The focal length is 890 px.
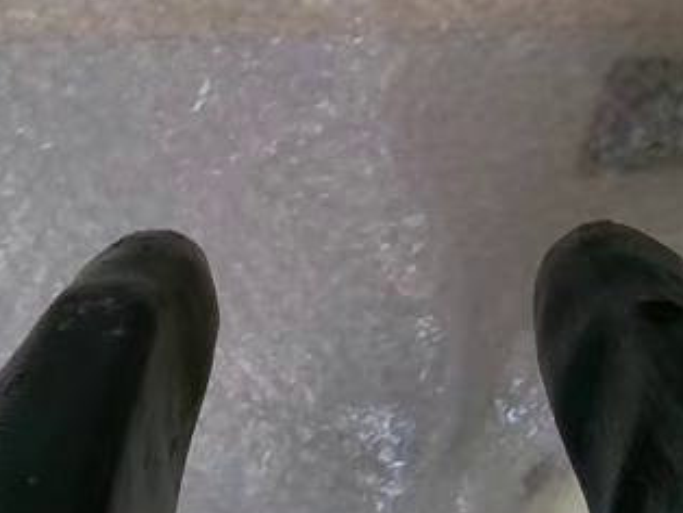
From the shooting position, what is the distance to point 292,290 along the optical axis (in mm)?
294

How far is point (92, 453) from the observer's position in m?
0.06

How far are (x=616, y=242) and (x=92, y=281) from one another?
0.05m

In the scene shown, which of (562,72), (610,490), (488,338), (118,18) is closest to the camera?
(610,490)

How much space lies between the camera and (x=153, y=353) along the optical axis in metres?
0.07

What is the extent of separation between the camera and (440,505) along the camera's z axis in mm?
357

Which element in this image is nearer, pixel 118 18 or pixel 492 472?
pixel 118 18

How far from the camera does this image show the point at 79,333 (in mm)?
73

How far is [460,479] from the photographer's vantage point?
0.35 metres

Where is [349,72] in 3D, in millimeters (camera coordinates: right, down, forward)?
(2, -55, 264)

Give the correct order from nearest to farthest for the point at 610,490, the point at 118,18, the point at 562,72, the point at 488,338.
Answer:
the point at 610,490 → the point at 118,18 → the point at 562,72 → the point at 488,338

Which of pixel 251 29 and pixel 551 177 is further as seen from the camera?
pixel 551 177

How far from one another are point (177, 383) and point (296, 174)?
196 millimetres

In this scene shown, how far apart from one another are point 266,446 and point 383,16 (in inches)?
6.20

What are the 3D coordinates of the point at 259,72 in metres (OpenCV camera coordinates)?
(-0.024, -0.054, 0.258)

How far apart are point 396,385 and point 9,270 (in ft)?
0.46

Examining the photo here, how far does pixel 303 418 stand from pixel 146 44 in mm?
144

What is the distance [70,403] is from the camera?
0.214 feet

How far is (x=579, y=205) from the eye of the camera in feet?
1.03

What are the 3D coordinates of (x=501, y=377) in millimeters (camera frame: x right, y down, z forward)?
(60, 45, 338)

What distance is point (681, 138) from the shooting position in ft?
1.04

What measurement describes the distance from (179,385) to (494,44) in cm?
21.3

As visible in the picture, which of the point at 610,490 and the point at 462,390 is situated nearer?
the point at 610,490
